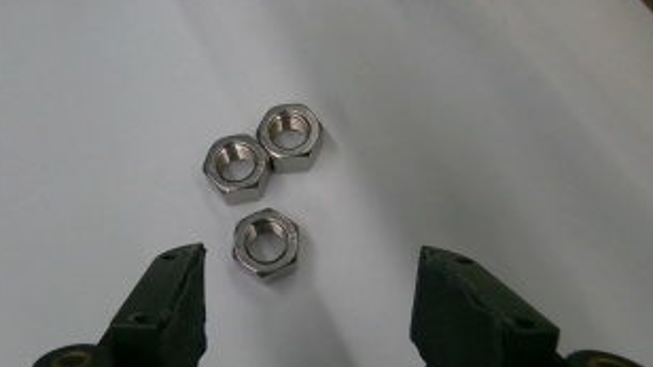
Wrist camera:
1. Jaw opening for the shiny steel hex nut at column 266, row 221, in centimetres?
2.1 cm.
2. Where along the depth axis is the shiny steel hex nut at column 266, row 221, counting from the camera, in centimetres?
15.8 cm.
